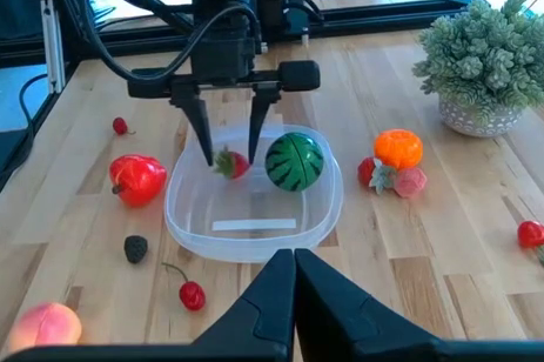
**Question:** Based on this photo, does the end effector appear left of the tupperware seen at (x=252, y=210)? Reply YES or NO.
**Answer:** NO.

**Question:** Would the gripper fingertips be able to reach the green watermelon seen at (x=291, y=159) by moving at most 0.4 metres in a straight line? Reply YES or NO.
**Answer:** YES.

